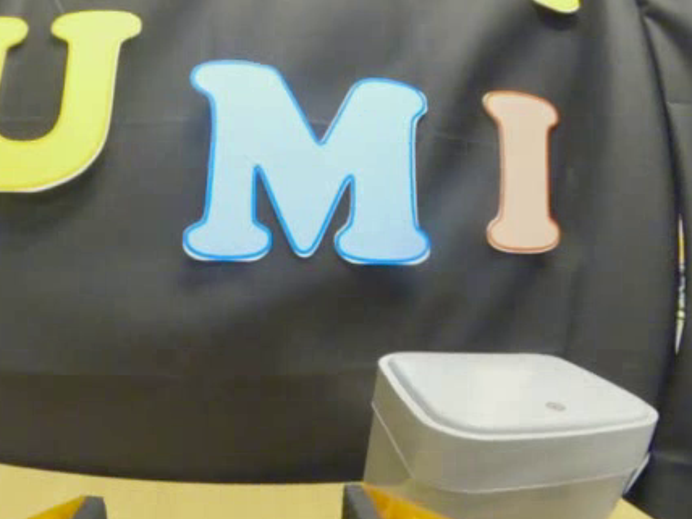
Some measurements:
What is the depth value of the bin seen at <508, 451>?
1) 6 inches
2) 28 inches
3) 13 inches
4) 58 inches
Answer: 3)
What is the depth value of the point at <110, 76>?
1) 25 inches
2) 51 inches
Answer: 1)
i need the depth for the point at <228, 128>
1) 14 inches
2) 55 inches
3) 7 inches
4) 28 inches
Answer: 4)
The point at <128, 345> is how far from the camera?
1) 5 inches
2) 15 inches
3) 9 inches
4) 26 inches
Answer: 4)
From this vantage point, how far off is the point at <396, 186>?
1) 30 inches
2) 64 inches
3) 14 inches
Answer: 1)
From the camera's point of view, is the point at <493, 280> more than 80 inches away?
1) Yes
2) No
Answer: 2)
